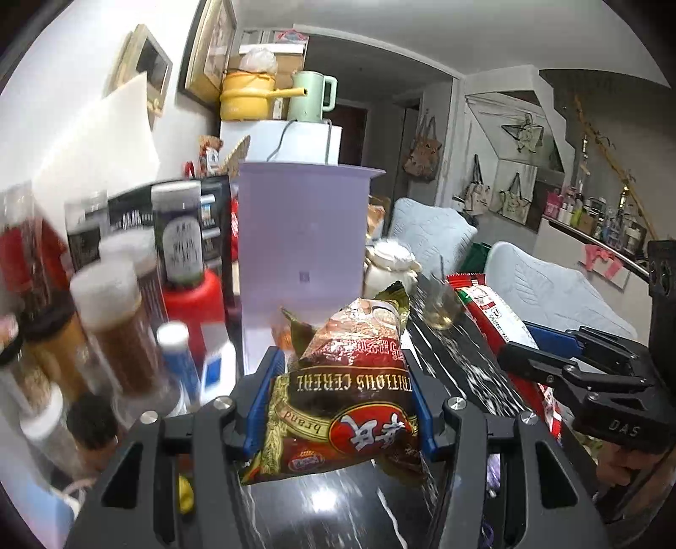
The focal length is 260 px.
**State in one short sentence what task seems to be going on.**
A gripper seems to be picking up or moving a bag of cereal above a cluttered table.

**If I'm looking through this camera, how far away is the cereal bag at pixel (346, 393)? I need it in centimetres. Tell me briefly.**
Somewhere near 7.3 cm.

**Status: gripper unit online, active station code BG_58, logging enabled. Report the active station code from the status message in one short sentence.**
The active station code is BG_58.

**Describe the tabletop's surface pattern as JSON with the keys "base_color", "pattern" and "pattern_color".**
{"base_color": "black", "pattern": "marble-like veins", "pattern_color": "white"}

**Does the dark desk at pixel (456, 362) or the point at (165, 413) sit farther from the camera? Tell me briefly.**
My answer is the dark desk at pixel (456, 362).

**Are the camera and the point at (426, 229) separated by more than 160 cm?**
no

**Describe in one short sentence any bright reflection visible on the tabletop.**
A bright white spot of light reflects off the glossy tabletop near the bottom of the photo.

